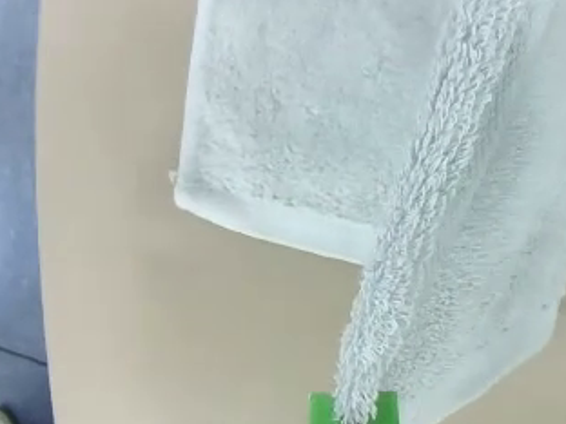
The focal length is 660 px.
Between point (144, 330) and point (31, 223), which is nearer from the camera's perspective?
point (144, 330)

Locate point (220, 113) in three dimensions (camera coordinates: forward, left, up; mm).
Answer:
(302, 29, 46)

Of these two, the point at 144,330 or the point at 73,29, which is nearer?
the point at 73,29

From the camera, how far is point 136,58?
31.5 centimetres

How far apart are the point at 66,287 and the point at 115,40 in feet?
0.481

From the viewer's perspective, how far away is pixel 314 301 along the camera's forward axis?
310mm

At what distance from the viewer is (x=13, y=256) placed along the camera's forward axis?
164.3cm

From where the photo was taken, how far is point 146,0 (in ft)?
1.002

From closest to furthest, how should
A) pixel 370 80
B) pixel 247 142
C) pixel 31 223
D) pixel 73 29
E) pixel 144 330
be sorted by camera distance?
pixel 370 80
pixel 247 142
pixel 73 29
pixel 144 330
pixel 31 223

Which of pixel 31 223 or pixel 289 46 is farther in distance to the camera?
pixel 31 223

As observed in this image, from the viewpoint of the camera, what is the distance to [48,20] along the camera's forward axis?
0.331 meters

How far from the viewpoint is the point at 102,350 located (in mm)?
374

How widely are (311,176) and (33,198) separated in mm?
1419

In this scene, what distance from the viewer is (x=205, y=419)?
35.7 centimetres

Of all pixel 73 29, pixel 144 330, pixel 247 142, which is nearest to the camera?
pixel 247 142

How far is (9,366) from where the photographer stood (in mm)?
1769

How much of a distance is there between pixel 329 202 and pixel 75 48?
158 mm

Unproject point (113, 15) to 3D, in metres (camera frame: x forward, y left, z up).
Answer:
(0.315, 0.086, 0.099)

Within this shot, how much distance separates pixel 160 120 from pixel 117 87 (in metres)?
0.031

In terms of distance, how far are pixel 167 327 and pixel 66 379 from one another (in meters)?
0.098

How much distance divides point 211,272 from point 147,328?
0.191 ft

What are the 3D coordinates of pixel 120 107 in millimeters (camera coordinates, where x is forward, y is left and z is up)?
(326, 83, 53)

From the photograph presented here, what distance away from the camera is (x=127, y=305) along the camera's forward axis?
0.357 meters
